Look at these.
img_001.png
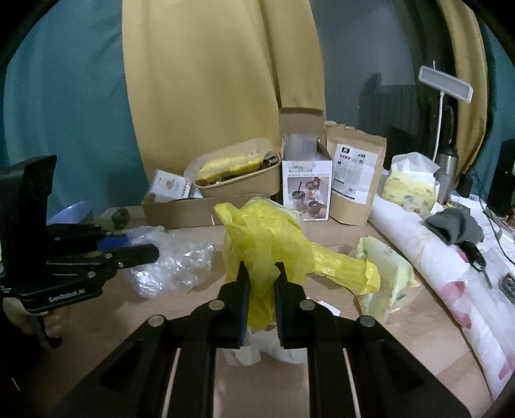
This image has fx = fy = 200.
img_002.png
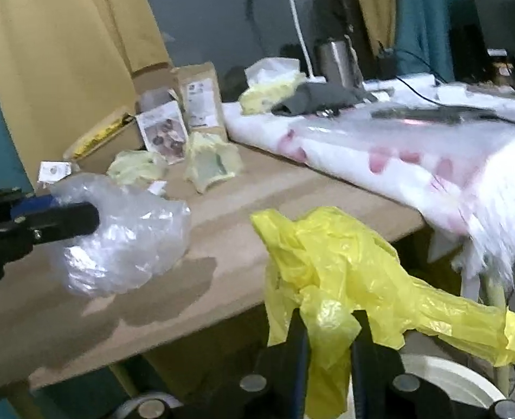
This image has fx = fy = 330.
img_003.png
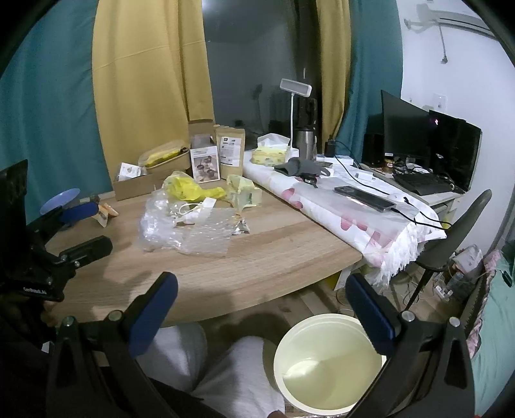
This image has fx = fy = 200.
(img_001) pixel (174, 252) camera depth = 17 cm
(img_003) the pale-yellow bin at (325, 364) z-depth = 40 cm
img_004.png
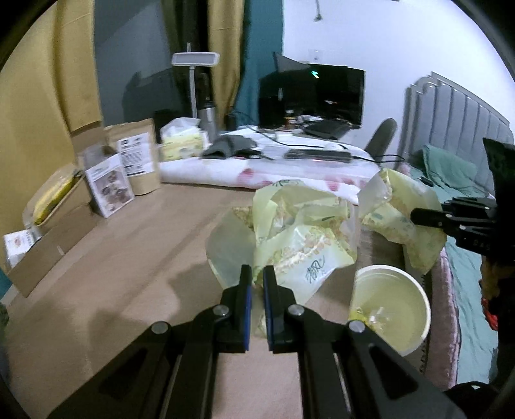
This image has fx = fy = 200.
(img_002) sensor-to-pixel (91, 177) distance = 18 cm
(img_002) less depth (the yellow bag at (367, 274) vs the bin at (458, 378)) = the yellow bag
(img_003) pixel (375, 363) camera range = 26 cm
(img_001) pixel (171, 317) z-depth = 21 cm
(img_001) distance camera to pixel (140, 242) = 16 cm
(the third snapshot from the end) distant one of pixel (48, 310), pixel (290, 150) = pixel (290, 150)
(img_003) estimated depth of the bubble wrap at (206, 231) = 37 cm
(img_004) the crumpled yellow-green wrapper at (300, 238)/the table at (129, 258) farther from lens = the table
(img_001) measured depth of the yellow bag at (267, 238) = 11 cm
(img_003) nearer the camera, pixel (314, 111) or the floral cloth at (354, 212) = the floral cloth at (354, 212)
